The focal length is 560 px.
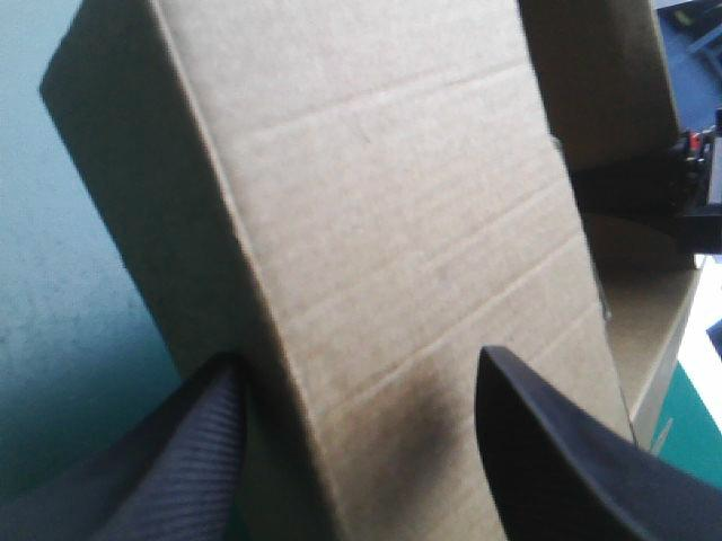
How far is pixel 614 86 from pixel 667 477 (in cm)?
32.9

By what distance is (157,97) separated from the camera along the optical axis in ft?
0.332

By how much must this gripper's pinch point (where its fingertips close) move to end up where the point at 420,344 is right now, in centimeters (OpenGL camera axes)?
(1.3, 0.9, -0.5)

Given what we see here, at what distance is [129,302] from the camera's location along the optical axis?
0.353 meters

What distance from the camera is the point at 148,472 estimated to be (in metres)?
0.073

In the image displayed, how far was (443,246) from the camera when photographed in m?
0.132

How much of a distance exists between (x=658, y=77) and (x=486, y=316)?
275mm

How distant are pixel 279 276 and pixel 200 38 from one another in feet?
0.144

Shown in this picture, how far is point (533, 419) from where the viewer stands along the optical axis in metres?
0.087

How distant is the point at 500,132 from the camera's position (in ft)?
0.486

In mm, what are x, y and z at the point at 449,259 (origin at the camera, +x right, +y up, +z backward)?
(22, -4, -132)

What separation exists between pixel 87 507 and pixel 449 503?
0.087m

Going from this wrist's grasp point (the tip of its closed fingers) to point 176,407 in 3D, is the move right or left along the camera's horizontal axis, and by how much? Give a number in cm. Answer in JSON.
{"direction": "left", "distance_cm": 3.1}

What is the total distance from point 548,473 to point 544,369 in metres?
0.077

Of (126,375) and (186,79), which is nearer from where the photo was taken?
(186,79)

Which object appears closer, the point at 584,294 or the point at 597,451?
the point at 597,451

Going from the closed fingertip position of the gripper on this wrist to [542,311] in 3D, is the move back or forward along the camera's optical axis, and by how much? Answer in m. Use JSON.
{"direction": "forward", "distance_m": 0.035}

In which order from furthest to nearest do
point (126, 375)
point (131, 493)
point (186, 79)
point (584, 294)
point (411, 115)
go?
1. point (126, 375)
2. point (584, 294)
3. point (411, 115)
4. point (186, 79)
5. point (131, 493)

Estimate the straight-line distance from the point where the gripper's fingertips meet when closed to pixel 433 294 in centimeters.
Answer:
2.7

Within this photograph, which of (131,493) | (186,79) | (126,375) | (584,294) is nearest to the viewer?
(131,493)

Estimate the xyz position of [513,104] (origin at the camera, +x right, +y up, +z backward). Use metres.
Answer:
(0.043, 0.038, -0.153)

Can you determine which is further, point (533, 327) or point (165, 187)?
point (533, 327)

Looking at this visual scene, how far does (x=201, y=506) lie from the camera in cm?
9.0

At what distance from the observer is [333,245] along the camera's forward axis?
0.366 ft

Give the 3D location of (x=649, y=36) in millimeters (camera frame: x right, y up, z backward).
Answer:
(173, 122, -334)

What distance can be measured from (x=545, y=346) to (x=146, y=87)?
11.9cm

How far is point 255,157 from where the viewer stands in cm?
10.2
